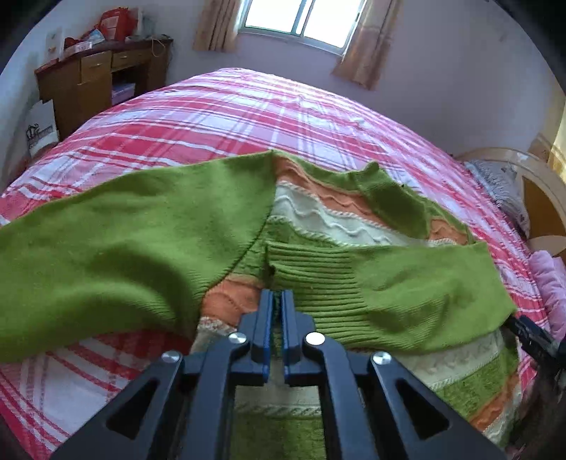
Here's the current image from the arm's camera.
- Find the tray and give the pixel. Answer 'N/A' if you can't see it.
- N/A
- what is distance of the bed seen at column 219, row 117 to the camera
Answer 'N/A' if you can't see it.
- 278 mm.
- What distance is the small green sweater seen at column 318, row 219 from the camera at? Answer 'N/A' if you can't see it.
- 167 mm.
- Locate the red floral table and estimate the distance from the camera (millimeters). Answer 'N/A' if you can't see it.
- N/A
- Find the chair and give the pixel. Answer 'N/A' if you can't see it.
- N/A
